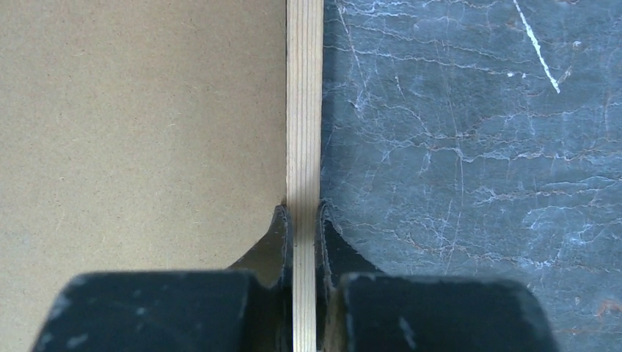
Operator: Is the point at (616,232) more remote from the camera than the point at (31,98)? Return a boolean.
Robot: true
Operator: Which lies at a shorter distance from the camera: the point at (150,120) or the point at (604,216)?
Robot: the point at (150,120)
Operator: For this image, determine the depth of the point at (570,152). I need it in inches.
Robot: 6.5 inches
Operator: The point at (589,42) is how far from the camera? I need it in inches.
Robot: 6.1 inches
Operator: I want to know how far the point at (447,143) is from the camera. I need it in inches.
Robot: 6.4 inches
